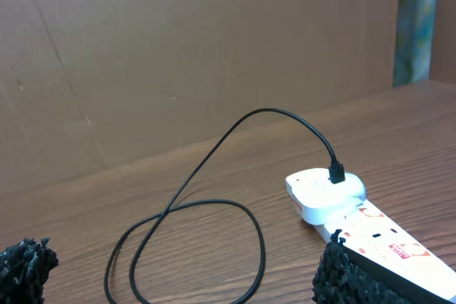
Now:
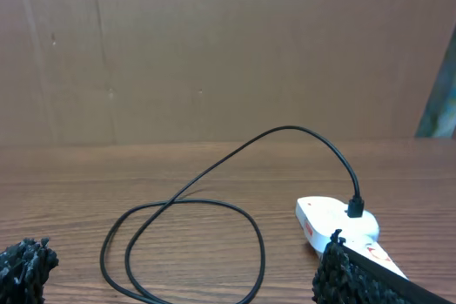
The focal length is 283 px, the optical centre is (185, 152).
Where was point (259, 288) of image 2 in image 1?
[263, 276]
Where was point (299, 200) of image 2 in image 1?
[288, 179]
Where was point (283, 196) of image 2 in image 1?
[273, 178]
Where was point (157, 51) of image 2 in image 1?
[121, 70]
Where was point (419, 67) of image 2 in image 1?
[377, 19]
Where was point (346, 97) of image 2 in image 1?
[315, 65]
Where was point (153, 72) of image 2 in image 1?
[123, 91]
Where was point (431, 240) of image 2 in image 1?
[423, 185]
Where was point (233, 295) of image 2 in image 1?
[238, 289]
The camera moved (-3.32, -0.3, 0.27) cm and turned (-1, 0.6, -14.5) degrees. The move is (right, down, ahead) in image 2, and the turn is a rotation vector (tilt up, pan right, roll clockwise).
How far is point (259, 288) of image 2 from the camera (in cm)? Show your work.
In image 1: (263, 276)
Lens distortion: small
With the camera's turn undone = (263, 276) rotated by (1, -0.6, 14.5) degrees = (227, 285)
Disparity in x = 227 - 259 = -32 px
Pixels from centre = 227 - 185 = 42 px
Depth = (focal length * move right - pixels from centre * move ahead) / disparity = (283 * (-3.32) - 42 * 0.27) / (-32) = (-939.56 - 11.34) / (-32) = -950.9 / (-32) = 29.7 cm
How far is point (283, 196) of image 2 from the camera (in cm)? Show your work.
In image 1: (273, 178)
Lens distortion: small
With the camera's turn undone = (273, 178) rotated by (1, -0.6, 14.5) degrees = (261, 194)
Disparity in x = 261 - 283 = -22 px
Pixels from centre = 261 - 185 = 76 px
Depth = (focal length * move right - pixels from centre * move ahead) / disparity = (283 * (-3.32) - 76 * 0.27) / (-22) = (-939.56 - 20.52) / (-22) = -960.08 / (-22) = 43.6 cm
